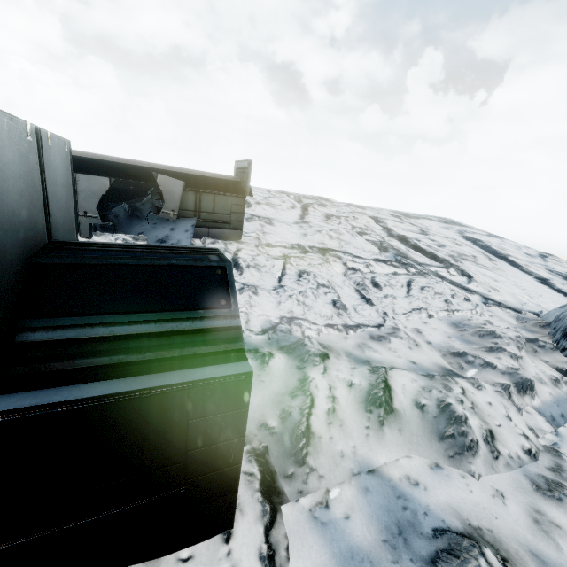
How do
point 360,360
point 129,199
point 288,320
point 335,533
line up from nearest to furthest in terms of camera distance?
point 335,533 → point 360,360 → point 288,320 → point 129,199

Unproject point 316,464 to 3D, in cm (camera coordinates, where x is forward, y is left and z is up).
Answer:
(532, -62, -340)

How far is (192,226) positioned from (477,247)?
1141 inches

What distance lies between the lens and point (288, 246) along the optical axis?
1644cm

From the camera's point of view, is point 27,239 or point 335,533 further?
point 335,533

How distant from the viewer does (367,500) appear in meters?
4.95

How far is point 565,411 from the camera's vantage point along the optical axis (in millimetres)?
8773

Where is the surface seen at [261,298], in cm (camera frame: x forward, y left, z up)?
(1073, 82, -55)

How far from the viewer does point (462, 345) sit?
10.5 meters

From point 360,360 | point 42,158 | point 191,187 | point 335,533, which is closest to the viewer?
point 42,158

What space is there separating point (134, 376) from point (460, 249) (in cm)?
2926

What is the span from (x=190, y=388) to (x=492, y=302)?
17500mm

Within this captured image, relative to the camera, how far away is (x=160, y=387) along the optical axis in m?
2.75

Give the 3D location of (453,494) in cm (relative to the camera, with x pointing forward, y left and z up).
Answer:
(529, -316, -394)

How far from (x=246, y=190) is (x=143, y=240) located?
5674 millimetres

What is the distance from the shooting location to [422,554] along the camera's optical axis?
165 inches

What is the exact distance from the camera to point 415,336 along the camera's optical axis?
10.7 metres

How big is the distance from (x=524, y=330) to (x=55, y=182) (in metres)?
17.4

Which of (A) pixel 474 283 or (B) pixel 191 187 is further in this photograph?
(A) pixel 474 283

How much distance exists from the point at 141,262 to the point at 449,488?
6690mm

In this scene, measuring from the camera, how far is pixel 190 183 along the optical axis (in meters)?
14.2

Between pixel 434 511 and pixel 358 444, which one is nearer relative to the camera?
pixel 434 511

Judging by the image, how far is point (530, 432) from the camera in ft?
23.0
